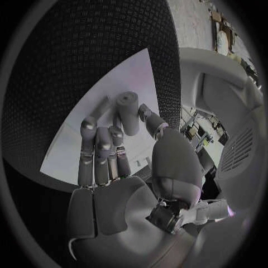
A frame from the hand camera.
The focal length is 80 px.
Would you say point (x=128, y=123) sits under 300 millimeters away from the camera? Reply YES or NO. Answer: YES
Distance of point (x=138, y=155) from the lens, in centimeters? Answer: Approximately 28.1 centimeters
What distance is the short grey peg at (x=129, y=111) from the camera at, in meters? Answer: Approximately 0.120 meters
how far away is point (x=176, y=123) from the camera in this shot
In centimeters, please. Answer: Approximately 27.9 centimeters
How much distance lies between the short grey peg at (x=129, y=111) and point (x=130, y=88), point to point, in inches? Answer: Approximately 1.4 inches
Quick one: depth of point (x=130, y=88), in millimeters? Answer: Approximately 123 millimeters
